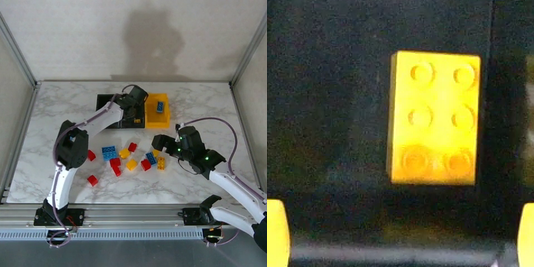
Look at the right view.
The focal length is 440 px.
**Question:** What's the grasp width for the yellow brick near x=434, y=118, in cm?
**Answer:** Approx. 3.3 cm

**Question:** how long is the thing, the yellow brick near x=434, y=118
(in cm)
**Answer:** Approx. 4.8 cm

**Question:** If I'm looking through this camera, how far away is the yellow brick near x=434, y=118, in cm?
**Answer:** Approx. 16.4 cm

